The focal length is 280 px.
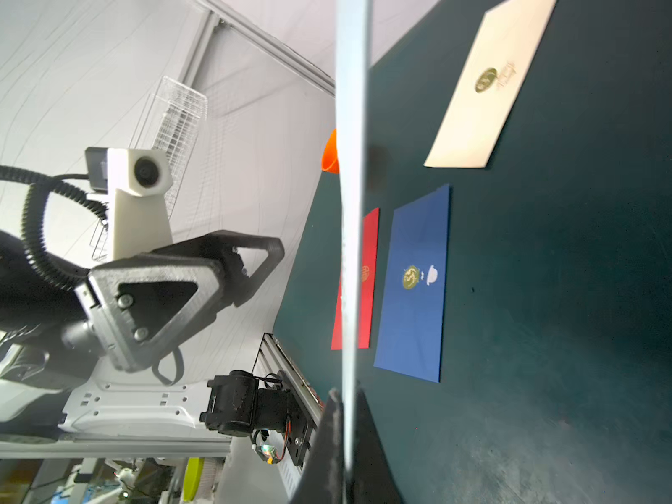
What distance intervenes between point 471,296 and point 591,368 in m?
0.10

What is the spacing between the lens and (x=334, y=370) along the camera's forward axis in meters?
0.45

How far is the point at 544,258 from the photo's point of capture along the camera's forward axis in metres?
0.24

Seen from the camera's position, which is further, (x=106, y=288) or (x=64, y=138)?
(x=64, y=138)

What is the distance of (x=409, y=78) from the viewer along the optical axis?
0.53 metres

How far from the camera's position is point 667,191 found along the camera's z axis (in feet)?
0.60

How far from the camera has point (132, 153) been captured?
0.606ft

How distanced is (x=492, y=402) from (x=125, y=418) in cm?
52.3

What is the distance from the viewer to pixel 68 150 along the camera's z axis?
2.018 ft

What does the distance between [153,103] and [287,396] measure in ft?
2.25

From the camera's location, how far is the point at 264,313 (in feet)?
2.68

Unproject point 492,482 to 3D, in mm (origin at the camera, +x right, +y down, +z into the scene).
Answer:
(122, 167, 220)

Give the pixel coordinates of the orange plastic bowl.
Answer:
(329, 153)

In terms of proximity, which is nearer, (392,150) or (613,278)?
(613,278)

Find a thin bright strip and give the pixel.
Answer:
(351,174)

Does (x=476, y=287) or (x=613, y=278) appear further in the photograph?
(x=476, y=287)

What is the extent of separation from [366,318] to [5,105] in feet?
2.68

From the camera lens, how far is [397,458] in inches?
11.93

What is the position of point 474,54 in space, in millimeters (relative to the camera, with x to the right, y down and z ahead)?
(194, -259, 390)
